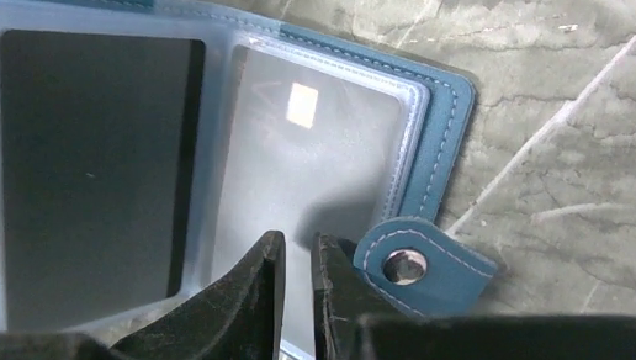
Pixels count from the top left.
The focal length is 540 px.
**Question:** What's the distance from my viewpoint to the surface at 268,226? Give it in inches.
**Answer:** The surface at 268,226 sits about 6.7 in away.

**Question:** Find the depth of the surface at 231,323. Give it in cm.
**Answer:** Looks like 8.6 cm.

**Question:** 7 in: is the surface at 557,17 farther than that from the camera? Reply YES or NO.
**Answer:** NO

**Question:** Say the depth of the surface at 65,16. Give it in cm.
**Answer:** 12.5 cm from the camera.

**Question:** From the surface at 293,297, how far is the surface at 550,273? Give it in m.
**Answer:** Close to 0.079 m.

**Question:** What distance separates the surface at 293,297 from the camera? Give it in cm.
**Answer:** The camera is 17.2 cm from the surface at 293,297.

